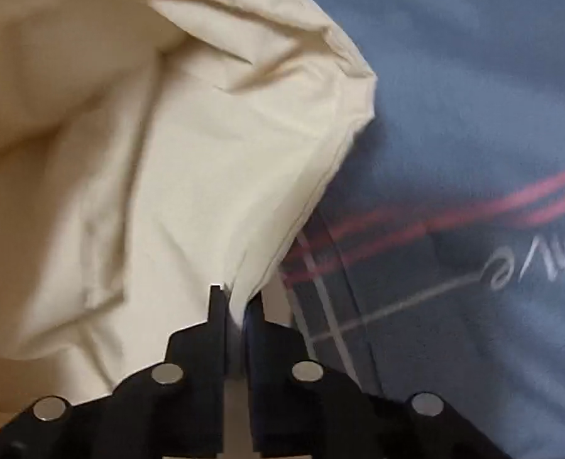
I need to know which of pixel [416, 92] and the cream hood at pixel [92, 117] is farther from the camera.
Pixel [416, 92]
Tell me the distance from the viewpoint to pixel [458, 215].
About 17.8 centimeters
From where this photo was taken, how far away is pixel [241, 290]?
About 11.3 centimeters
Determine whether pixel [149, 11] is positioned at a distance of less than 10 centimeters from the camera. (yes/no)
No
Which is at a greater distance from the camera, pixel [306, 73] or pixel [179, 429]?
Pixel [306, 73]
Range to pixel [533, 347]?
About 14.9 centimeters
need distance the cream hood at pixel [92, 117] to pixel [149, 11]
About 5.7 centimeters
